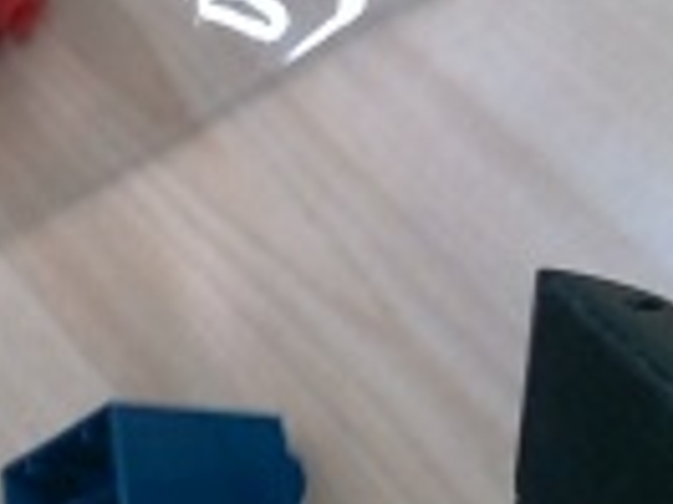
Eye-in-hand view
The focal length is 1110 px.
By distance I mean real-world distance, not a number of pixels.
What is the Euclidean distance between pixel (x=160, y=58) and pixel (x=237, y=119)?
19mm
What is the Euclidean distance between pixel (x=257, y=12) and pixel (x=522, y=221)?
59mm
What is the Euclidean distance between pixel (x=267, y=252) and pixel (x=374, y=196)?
20mm
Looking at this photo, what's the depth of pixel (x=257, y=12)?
198mm
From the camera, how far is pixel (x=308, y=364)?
173mm
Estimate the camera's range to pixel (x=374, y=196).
184mm
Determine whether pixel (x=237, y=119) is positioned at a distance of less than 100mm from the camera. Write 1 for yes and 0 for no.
0
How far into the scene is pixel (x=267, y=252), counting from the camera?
180mm
